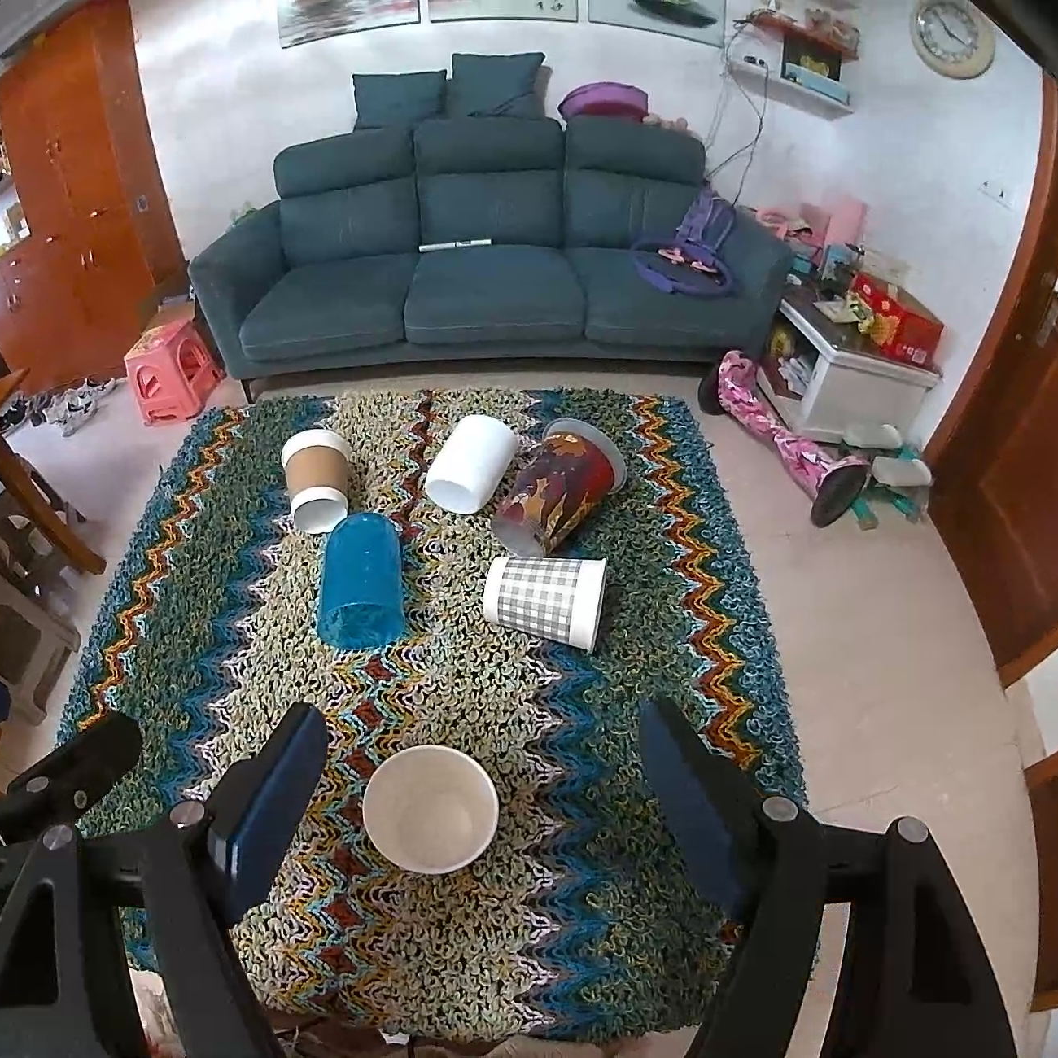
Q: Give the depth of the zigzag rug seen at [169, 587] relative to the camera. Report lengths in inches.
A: That's 16.7 inches.
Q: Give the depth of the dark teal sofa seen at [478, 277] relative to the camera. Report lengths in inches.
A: That's 56.9 inches.
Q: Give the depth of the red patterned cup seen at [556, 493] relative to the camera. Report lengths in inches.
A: That's 15.5 inches.
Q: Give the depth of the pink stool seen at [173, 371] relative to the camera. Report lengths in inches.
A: That's 59.3 inches.
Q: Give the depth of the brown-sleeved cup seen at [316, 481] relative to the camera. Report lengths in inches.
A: That's 16.5 inches.
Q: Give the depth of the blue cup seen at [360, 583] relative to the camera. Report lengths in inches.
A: That's 13.8 inches.
